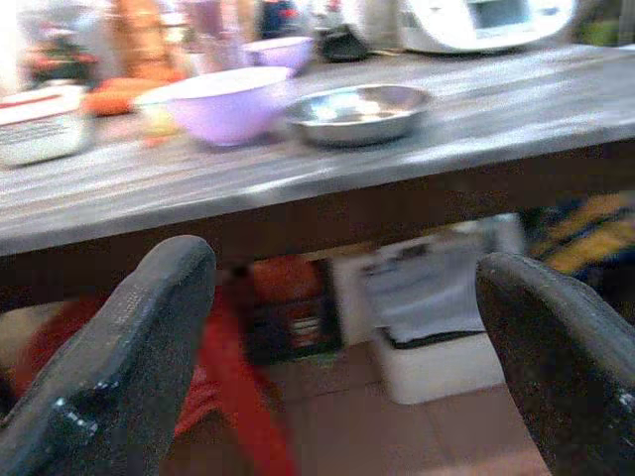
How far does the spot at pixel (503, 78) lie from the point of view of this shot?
Roughly 54.9cm
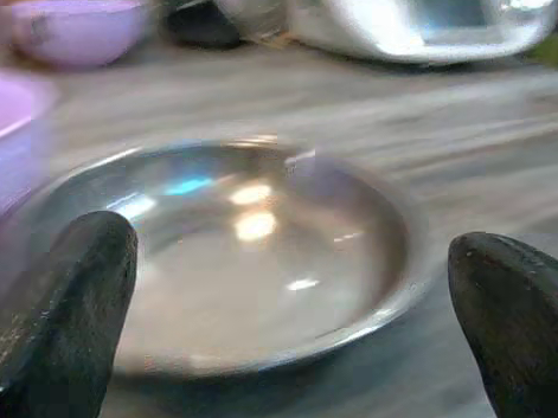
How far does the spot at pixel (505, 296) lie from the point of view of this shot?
Roughly 8.2cm
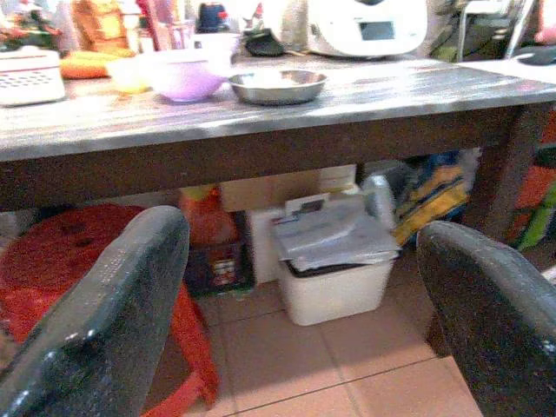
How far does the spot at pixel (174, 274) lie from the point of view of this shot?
Roughly 8.8cm
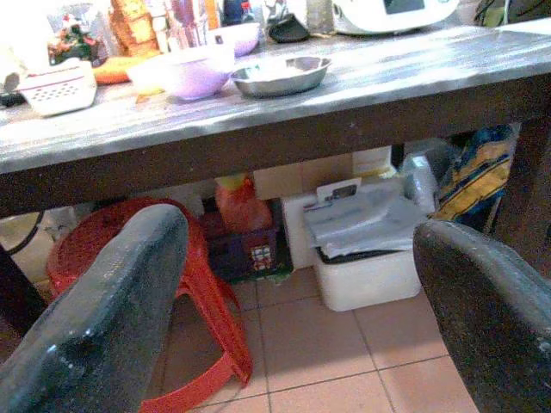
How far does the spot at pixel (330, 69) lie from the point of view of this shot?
Roughly 59.3cm
